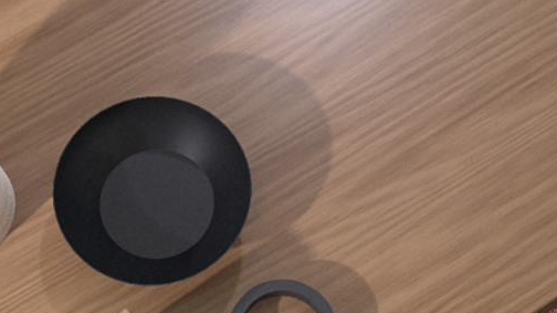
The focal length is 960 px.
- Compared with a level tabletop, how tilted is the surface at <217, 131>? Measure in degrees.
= 58
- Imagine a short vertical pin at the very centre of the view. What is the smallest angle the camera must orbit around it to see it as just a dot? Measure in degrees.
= 20
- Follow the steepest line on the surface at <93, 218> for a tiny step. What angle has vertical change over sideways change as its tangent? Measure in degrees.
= 48
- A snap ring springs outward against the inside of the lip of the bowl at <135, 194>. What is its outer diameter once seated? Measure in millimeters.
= 170
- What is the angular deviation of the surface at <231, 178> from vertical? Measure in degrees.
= 38
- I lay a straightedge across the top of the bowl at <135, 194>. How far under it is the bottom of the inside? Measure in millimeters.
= 44
